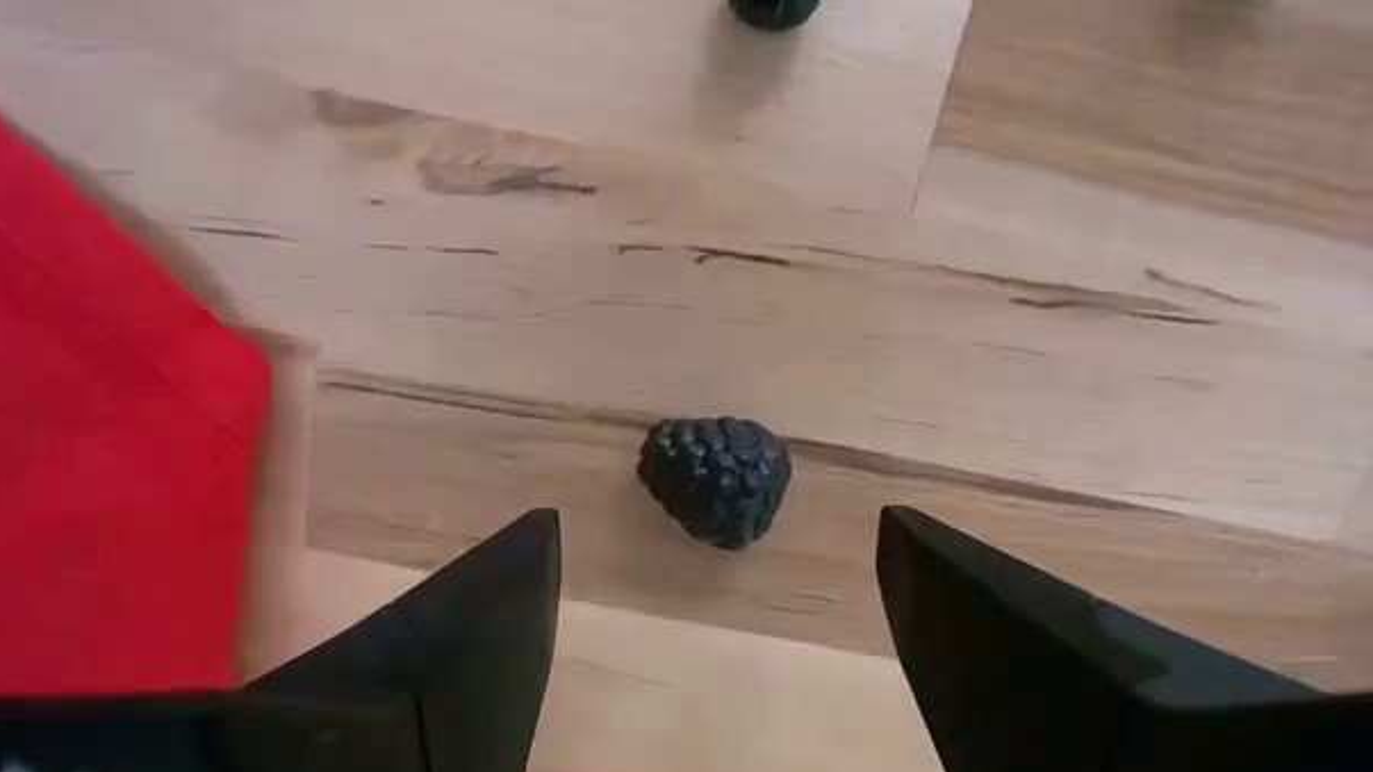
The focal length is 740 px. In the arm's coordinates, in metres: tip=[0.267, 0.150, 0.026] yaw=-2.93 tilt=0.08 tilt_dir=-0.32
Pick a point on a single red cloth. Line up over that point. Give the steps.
Single red cloth: at (76, 411)
Spot straight below the gripper: (728, 486)
Gap right in the picture ≈ -0.109 m
Gap up in the picture ≈ 0.013 m
Picture right, in the arm's axes = (cos(yaw), sin(yaw)) = (cos(-2.93), sin(-2.93)) = (-0.978, -0.210)
Picture up, in the arm's axes = (-sin(yaw), cos(yaw)) = (0.210, -0.978)
Move = gap right × picture right + gap up × picture up = -0.109 × (-0.978, -0.210) + 0.013 × (0.210, -0.978) = (0.109, 0.010) m
Target = tip + move = (0.267, 0.150) + (0.109, 0.010) = (0.376, 0.160) m
Distance to move = √(0.109² + 0.010²) = 0.109 m
Lined up before the move (within 0.02 m)? 0.109 ≥ 0.02, so no
